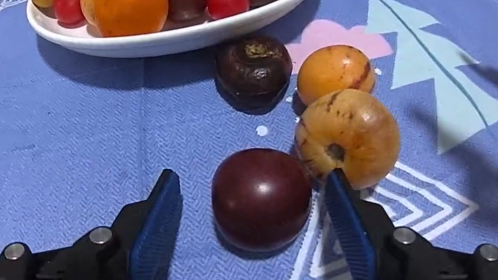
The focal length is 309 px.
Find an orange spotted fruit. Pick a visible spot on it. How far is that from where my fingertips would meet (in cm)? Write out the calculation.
Where the fingertips would meet: at (250, 179), depth ≈ 13.1 cm
Orange spotted fruit: at (335, 74), depth ≈ 13.5 cm
Forward = object depth - fingertip depth = 13.5 - 13.1 = 0.4 cm
Right of the fingertips ≈ 3.8 cm
Down from the fingertips ≈ -4.6 cm
Distance = √(forward² + right² + down²) = √(0.4² + 3.8² + (-4.6)²) = 6.0 cm
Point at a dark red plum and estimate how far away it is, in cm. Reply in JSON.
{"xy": [261, 199], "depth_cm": 9.6}
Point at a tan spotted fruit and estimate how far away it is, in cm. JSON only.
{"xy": [349, 138], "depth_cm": 10.6}
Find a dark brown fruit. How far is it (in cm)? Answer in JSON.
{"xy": [254, 71], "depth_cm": 15.9}
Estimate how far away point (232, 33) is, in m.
0.171
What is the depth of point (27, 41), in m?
0.210
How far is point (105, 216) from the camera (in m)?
0.123
